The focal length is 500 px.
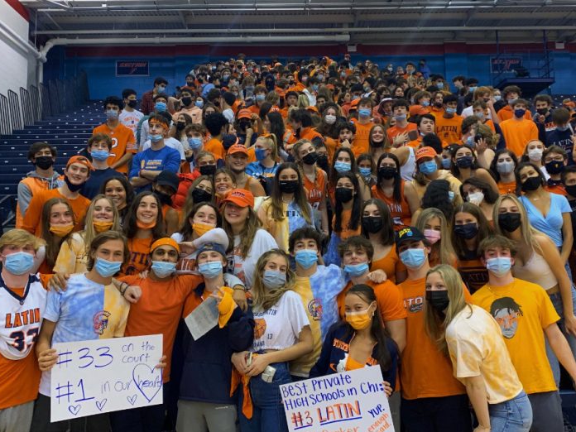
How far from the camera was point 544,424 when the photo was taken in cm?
330

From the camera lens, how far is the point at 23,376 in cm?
340

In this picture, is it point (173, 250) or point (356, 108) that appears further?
point (356, 108)

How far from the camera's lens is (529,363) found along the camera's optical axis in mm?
3336

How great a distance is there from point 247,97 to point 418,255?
938 cm

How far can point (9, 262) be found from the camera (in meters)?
3.37

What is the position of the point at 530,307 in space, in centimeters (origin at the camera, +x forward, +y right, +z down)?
(342, 166, 63)

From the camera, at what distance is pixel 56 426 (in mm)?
3407

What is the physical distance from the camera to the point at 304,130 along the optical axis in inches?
325

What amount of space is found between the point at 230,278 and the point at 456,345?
168 cm

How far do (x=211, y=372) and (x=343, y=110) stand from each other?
7.81 m

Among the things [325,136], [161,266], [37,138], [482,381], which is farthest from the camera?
[37,138]

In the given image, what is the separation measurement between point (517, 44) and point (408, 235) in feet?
81.5

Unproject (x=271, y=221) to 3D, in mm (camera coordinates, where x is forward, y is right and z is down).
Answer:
(4857, -161, 52)

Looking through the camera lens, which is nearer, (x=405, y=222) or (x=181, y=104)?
(x=405, y=222)

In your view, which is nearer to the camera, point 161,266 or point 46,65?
point 161,266

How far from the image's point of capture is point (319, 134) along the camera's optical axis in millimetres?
7910

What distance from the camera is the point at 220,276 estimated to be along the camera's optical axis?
12.3 feet

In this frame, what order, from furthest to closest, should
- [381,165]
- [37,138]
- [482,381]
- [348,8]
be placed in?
[348,8]
[37,138]
[381,165]
[482,381]

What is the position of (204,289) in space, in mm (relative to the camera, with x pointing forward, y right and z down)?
(3802, -623, 550)

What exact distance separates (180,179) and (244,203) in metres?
1.59

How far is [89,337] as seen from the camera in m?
3.54

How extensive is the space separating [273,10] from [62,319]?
1955cm
